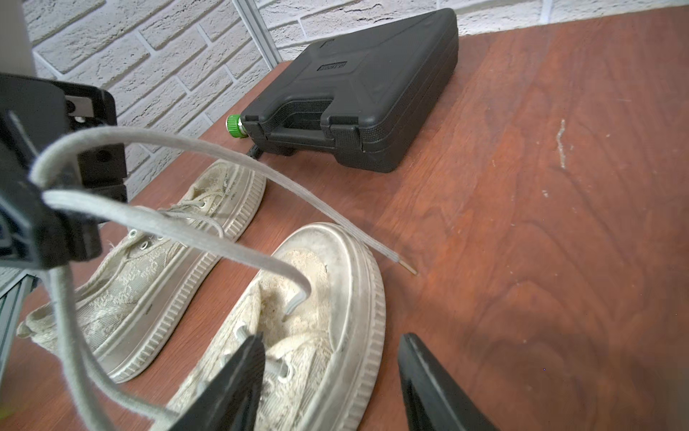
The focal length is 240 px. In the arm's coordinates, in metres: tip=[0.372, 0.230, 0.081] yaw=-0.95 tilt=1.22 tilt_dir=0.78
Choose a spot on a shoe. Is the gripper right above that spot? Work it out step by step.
Shoe: pixel (324, 347)
Where the gripper would land: (366, 371)
Gap right in the picture ≈ -0.016 m
Gap up in the picture ≈ 0.008 m
Picture right, in the arm's axes = (cos(yaw), sin(yaw)) = (cos(-0.95), sin(-0.95)) = (0.582, -0.813)
Picture up, in the arm's axes = (-sin(yaw), cos(yaw)) = (0.813, 0.582)
Move = gap right × picture right + gap up × picture up = -0.016 × (0.582, -0.813) + 0.008 × (0.813, 0.582) = (-0.003, 0.018) m
Target = tip + move = (0.372, 0.230) + (-0.003, 0.018) = (0.369, 0.248) m
Distance to move = √((-0.003)² + 0.018²) = 0.018 m
Lined up (within 0.02 m)? 0.018 < 0.02, so yes
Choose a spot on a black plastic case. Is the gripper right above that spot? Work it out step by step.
Black plastic case: pixel (348, 103)
Where the gripper would land: (366, 371)
Gap right in the picture ≈ 0.010 m, after correcting for the viewing angle (in raw pixels, the point is left of the landing spot)
Gap up in the picture ≈ 0.191 m
Picture right, in the arm's axes = (cos(yaw), sin(yaw)) = (cos(-0.95), sin(-0.95)) = (0.582, -0.813)
Picture up, in the arm's axes = (-sin(yaw), cos(yaw)) = (0.813, 0.582)
Move = gap right × picture right + gap up × picture up = 0.010 × (0.582, -0.813) + 0.191 × (0.813, 0.582) = (0.161, 0.103) m
Target = tip + move = (0.372, 0.230) + (0.161, 0.103) = (0.533, 0.333) m
Distance to move = √(0.161² + 0.103²) = 0.191 m
Lined up (within 0.02 m)? 0.191 ≥ 0.02, so no
